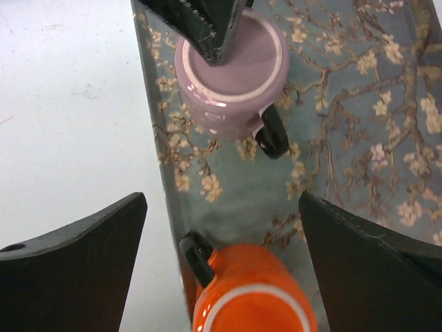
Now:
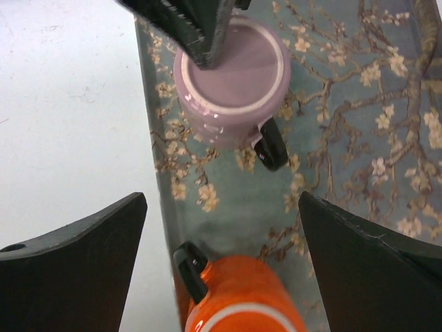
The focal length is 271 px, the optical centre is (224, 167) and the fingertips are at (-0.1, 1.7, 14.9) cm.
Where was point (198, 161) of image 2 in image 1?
[200, 152]
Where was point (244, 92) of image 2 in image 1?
[245, 80]
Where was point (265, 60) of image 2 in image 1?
[264, 49]
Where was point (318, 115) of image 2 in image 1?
[316, 104]
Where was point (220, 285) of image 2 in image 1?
[226, 269]
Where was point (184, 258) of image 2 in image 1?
[190, 246]
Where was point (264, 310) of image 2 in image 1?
[270, 290]
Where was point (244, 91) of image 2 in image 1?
[245, 79]
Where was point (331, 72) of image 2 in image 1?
[328, 61]
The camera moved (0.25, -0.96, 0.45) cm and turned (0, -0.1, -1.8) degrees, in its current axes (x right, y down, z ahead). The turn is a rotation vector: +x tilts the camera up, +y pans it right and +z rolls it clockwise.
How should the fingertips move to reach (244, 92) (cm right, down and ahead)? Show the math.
Match in image 1: (245, 80)
Lens distortion: small, but the parallax is too slight for a reliable depth
Depth ≈ 18.5 cm
Right of the camera = (x − centre x) × depth ÷ focal length = (244 − 224) × 18.5 ÷ 271 = 1.4 cm
Down from the camera = (y − centre y) × depth ÷ focal length = (92 − 167) × 18.5 ÷ 271 = -5.1 cm
From the fingertips = (right, down, depth) − fingertips = (1.4, -5.1, 18.5) − (-0.1, 1.7, 14.9) = (1.5, -6.8, 3.6) cm
Is that point where the fingertips would close? no
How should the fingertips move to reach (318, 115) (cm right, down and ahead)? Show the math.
Match in image 1: (316, 104)
Lens distortion: small
Corrected for the turn = (316, 104) rotated by (0, 0.1, 1.8) degrees = (318, 107)
Shift in y = 107 − 115 = -8 px, too small to triangulate
Depth ≈ 27.1 cm
Right of the camera = (x − centre x) × depth ÷ focal length = (318 − 224) × 27.1 ÷ 271 = 9.4 cm
Down from the camera = (y − centre y) × depth ÷ focal length = (115 − 167) × 27.1 ÷ 271 = -5.2 cm
From the fingertips = (right, down, depth) − fingertips = (9.4, -5.2, 27.1) − (-0.1, 1.7, 14.9) = (9.5, -6.9, 12.2) cm
Is that point where the fingertips would close? no
